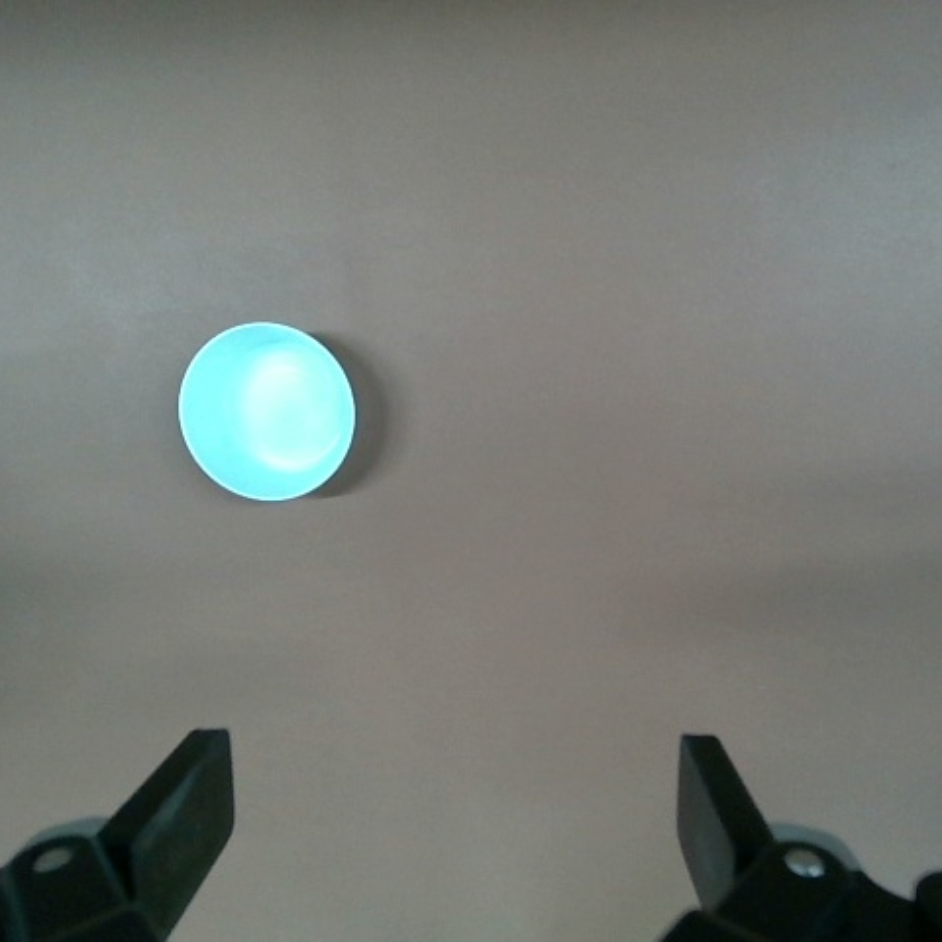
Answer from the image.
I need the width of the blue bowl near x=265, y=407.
11.7 centimeters
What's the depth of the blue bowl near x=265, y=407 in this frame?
54.5 centimeters
